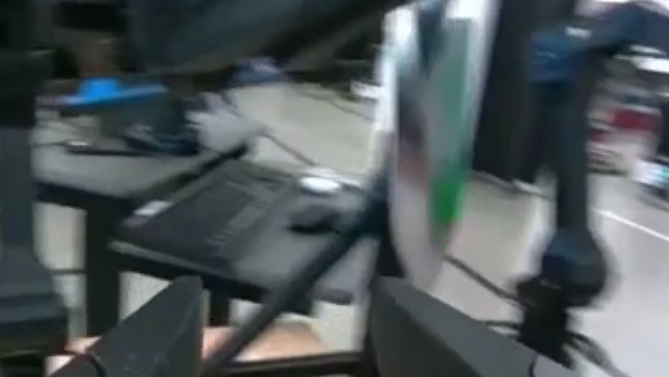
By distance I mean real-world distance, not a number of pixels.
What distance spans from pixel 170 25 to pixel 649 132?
582.5 cm

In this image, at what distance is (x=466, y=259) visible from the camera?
355.4cm

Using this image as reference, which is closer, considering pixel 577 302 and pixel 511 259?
pixel 577 302

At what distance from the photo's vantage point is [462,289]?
3.178 meters

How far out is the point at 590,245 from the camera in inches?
29.34

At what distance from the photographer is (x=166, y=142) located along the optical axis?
1036 mm

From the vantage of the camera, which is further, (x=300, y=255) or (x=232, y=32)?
(x=300, y=255)

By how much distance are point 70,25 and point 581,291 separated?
2.311ft

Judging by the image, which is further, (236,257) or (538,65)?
(236,257)

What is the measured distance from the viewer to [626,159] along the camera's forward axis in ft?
18.301

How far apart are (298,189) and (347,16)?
982 millimetres

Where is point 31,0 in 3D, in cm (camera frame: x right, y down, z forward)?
(-7.1, -4.4, 13.4)

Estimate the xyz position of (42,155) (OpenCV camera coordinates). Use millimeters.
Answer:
(-465, -53, 915)

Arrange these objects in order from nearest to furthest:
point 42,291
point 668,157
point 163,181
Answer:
point 42,291 < point 163,181 < point 668,157

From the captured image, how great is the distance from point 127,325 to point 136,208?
0.807 m

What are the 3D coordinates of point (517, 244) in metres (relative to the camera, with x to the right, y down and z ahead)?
(1.077, 0.337, 3.887)

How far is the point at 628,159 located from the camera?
219.71 inches

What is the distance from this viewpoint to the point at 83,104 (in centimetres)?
90.2

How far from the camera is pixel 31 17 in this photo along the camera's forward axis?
0.134m

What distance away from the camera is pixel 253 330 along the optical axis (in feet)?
1.924

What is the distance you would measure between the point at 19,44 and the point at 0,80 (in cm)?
1.1

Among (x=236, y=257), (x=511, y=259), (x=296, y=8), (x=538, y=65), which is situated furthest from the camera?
(x=511, y=259)

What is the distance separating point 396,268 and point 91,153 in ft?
1.914
